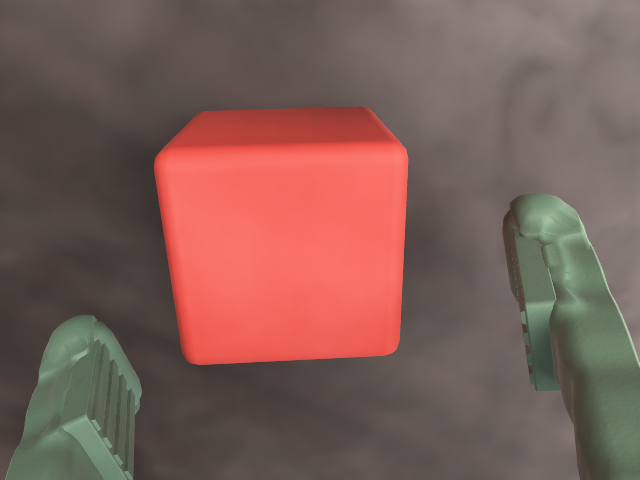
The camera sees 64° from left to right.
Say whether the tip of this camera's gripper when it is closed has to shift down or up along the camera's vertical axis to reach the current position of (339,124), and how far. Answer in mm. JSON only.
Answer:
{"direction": "up", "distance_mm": 42}

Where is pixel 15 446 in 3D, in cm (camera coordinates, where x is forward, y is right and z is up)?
(18.3, -10.9, -7.4)

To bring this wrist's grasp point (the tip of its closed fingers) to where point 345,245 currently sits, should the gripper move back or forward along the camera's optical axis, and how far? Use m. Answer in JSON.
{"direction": "back", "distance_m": 0.031}

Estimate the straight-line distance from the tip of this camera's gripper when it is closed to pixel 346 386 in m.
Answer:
0.059

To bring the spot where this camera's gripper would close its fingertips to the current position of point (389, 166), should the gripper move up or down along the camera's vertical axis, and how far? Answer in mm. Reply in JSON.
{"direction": "up", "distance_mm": 30}

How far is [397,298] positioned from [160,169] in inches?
2.18

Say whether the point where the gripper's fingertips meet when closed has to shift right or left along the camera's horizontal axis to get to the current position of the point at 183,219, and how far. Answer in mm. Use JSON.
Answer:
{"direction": "left", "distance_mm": 24}

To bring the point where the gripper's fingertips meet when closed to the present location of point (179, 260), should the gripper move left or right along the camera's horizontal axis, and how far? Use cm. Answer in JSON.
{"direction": "left", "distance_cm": 2.6}

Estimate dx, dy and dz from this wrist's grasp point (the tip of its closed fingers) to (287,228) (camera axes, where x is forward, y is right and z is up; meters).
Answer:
(-0.033, -0.004, 0.018)

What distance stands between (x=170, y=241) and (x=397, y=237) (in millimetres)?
46

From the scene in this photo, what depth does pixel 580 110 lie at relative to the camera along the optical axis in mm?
146

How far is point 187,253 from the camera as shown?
103 millimetres

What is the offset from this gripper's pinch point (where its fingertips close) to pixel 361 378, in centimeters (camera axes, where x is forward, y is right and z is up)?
(4.5, 1.7, -3.2)

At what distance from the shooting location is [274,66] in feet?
0.450

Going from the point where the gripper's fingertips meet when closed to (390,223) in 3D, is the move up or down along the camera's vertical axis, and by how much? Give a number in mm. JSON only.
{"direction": "up", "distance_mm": 19}

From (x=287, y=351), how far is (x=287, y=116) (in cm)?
5.7

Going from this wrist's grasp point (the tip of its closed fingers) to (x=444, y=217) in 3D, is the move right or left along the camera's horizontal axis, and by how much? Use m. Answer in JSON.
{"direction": "right", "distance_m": 0.041}

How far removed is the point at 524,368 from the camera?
0.182m

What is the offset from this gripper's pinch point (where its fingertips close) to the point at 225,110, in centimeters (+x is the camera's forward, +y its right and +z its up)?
(0.2, -2.3, 5.1)

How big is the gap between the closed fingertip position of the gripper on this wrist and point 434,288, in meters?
0.051
